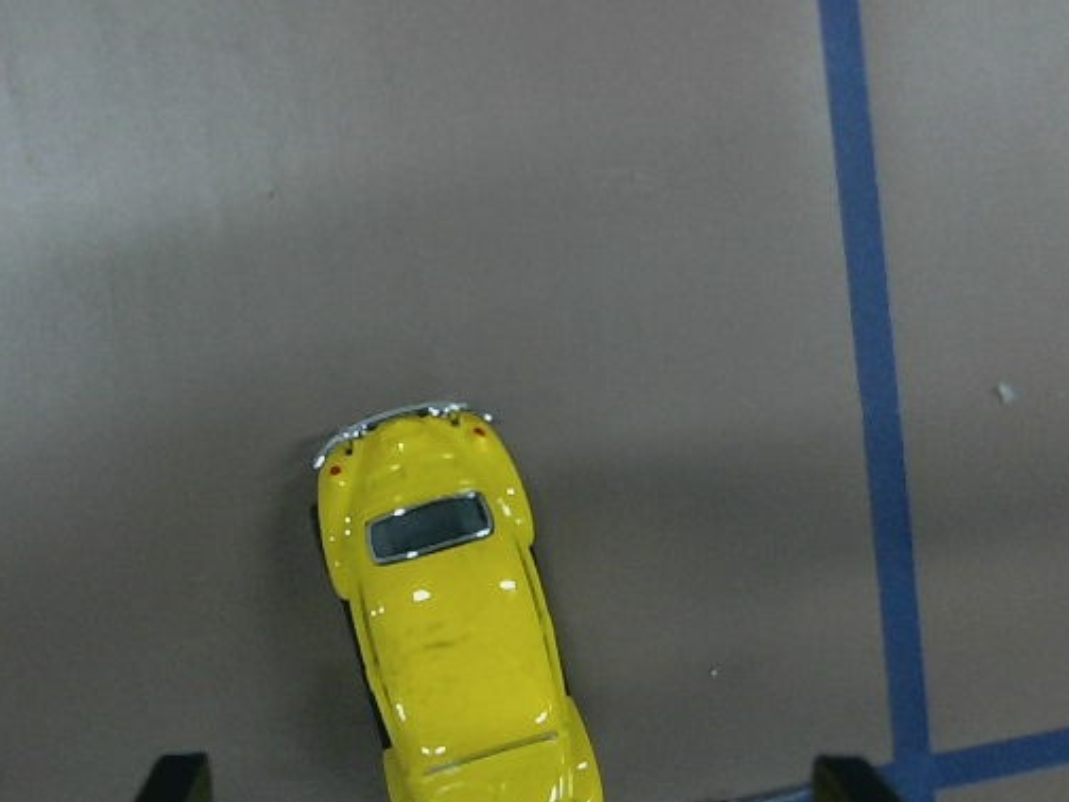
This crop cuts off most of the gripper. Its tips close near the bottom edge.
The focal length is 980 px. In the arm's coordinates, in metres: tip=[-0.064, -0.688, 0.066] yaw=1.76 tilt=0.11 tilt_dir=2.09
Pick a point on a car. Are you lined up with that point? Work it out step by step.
Car: at (454, 637)
Where the gripper would land: (466, 691)
Offset right in the image ~ -0.002 m
Offset up in the image ~ 0.012 m
Image right, in the arm's axes = (cos(yaw), sin(yaw)) = (cos(1.76), sin(1.76)) = (-0.188, 0.982)
Image up, in the arm's axes = (-sin(yaw), cos(yaw)) = (-0.982, -0.188)
Move = offset right * image right + offset up * image up = -0.002 * (-0.188, 0.982) + 0.012 * (-0.982, -0.188) = (-0.011, -0.004) m
New position = tip + move = (-0.064, -0.688) + (-0.011, -0.004) = (-0.075, -0.692) m
Distance to move = sqrt((-0.011)**2 + (-0.004)**2) = 0.012 m
Lined up (within 0.02 m)? 0.012 < 0.02, so yes
